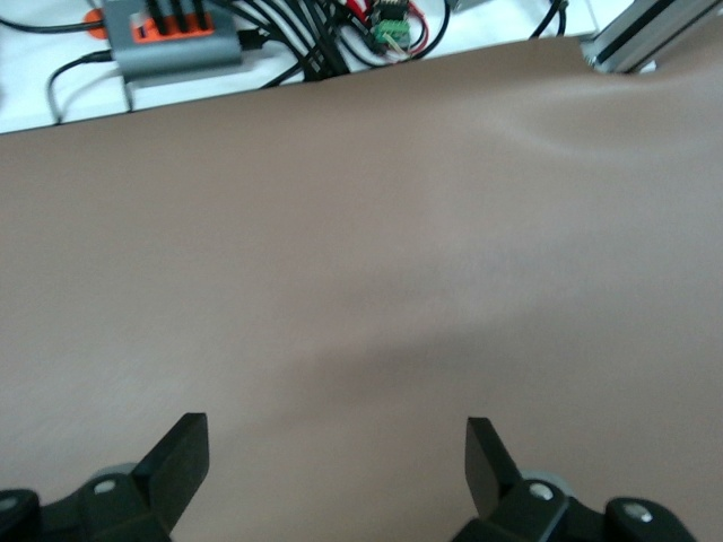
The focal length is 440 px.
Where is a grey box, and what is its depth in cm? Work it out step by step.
Location: (170, 45)
Edges: (109, 43), (240, 43)
Apparent size = 240 − 109 = 131 px
Actual size ≈ 9.5 cm
Depth = focal length × actual size ÷ apparent size = 440 × 9.5 ÷ 131 = 31.9 cm
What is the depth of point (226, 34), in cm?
34.5
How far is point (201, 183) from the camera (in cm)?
34.3
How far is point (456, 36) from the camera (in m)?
0.413
